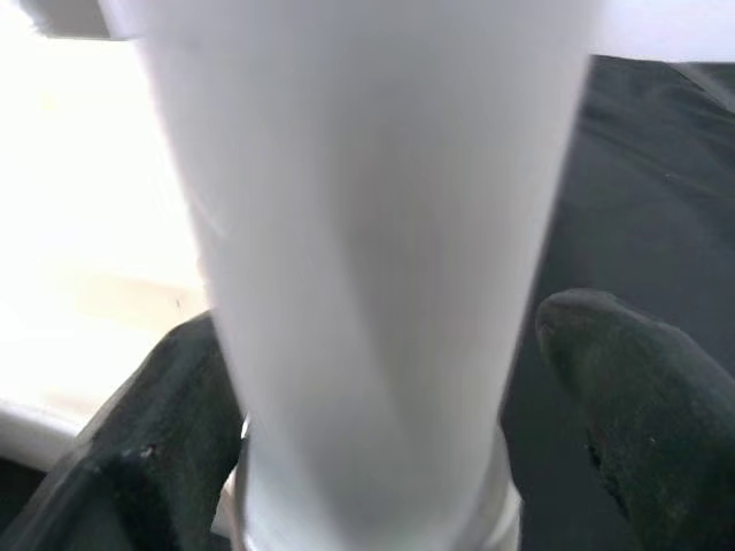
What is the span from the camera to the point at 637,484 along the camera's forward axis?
0.223ft

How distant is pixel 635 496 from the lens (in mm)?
69

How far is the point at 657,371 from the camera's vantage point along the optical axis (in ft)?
0.23

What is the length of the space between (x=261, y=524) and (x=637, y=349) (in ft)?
0.22

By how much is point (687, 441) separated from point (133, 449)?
0.07 metres

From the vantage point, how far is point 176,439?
0.198 ft

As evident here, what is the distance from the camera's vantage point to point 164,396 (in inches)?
2.51

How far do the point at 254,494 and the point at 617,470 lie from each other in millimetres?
59

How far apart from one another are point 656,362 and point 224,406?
0.07m

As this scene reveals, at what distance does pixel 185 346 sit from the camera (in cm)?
7.3

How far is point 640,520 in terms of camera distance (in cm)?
6.9

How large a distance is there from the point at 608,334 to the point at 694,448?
22 millimetres

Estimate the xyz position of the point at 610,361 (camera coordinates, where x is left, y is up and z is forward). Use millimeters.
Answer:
(-39, -15, 74)

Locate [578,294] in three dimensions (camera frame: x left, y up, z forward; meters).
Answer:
(-0.045, -0.005, 0.100)

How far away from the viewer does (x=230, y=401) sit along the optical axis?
0.08m

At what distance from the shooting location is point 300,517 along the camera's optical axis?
72mm

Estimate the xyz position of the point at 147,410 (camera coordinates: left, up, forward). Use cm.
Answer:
(2.9, -1.9, 6.1)

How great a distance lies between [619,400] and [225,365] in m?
0.06
